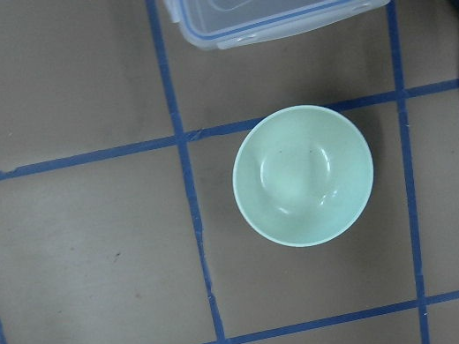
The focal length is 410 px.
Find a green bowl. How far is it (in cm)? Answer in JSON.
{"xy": [303, 168], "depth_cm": 44.4}
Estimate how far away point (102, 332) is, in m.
0.474
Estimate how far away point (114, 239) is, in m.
0.454
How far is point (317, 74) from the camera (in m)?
0.430
